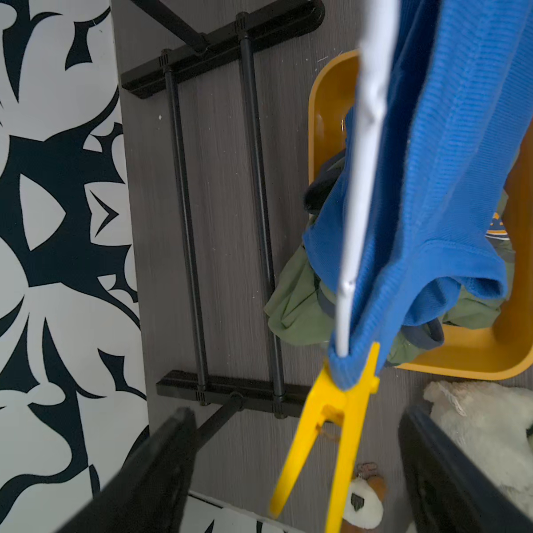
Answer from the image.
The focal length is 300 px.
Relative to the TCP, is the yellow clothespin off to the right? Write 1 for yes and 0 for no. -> 1
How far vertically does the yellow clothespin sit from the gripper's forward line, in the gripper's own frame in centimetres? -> Up 0.3 centimeters.
